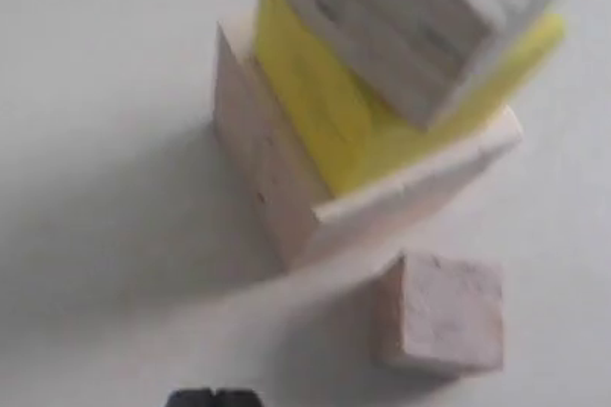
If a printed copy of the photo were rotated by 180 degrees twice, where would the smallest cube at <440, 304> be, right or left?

right

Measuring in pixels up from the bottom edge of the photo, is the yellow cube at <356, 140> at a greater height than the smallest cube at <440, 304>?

yes

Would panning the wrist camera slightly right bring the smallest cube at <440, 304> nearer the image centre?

yes

